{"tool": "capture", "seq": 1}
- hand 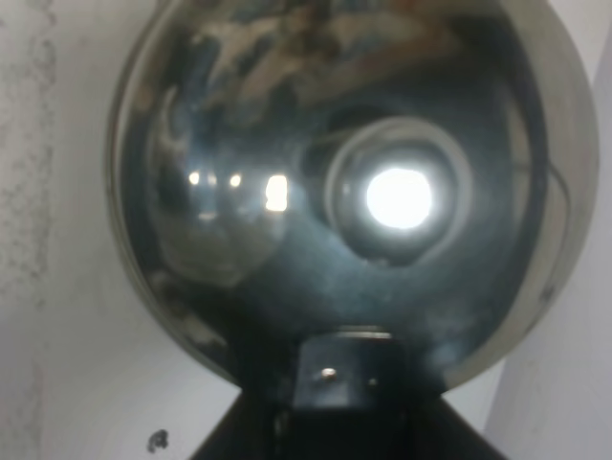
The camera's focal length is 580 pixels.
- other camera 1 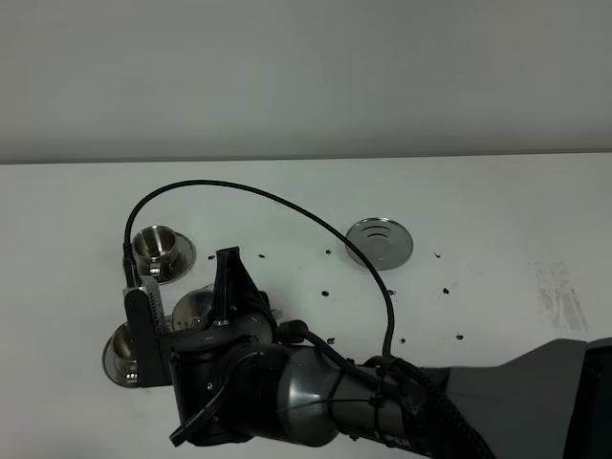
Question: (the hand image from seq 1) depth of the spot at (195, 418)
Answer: approximately 22.9 cm

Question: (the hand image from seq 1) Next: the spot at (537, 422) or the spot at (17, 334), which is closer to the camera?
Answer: the spot at (17, 334)

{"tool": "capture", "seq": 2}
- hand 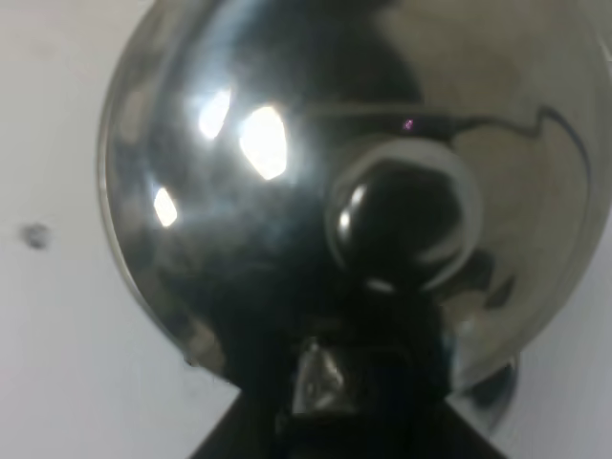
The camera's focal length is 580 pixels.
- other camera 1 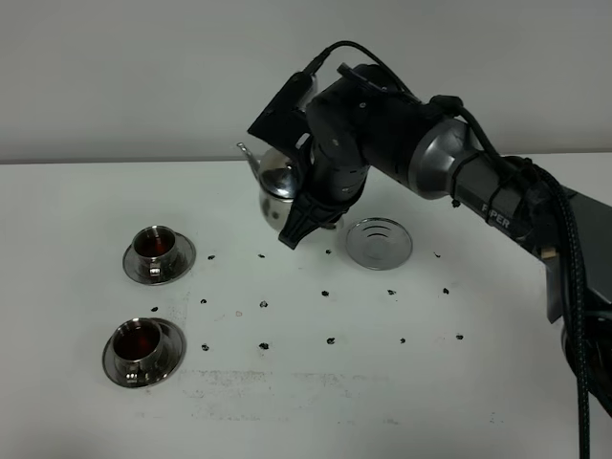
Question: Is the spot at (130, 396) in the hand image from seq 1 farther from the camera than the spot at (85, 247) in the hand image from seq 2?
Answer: no

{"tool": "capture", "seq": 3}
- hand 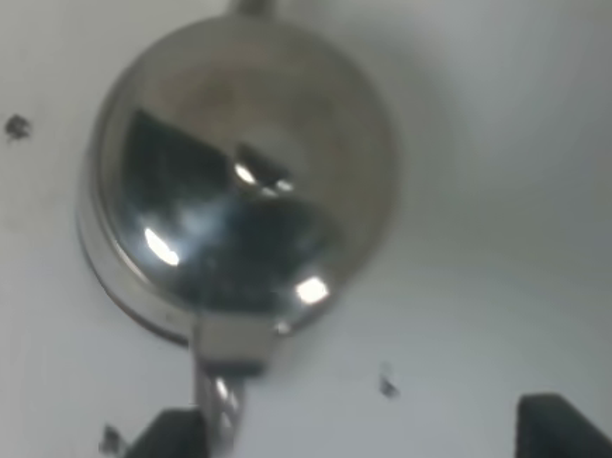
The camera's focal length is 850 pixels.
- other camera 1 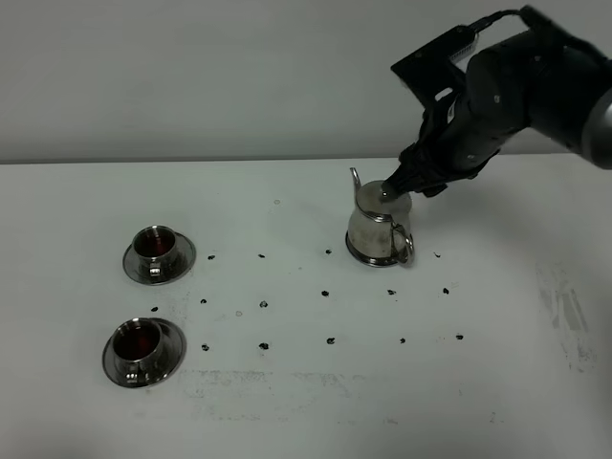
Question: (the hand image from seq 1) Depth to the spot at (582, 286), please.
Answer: approximately 49.0 cm

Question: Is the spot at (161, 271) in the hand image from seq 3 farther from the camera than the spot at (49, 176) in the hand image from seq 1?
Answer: yes

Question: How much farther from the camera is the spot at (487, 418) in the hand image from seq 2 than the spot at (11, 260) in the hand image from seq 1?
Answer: 14.0 cm

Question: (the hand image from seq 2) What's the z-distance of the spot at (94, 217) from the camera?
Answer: approximately 23.9 cm

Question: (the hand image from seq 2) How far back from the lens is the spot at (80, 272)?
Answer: approximately 23.7 cm

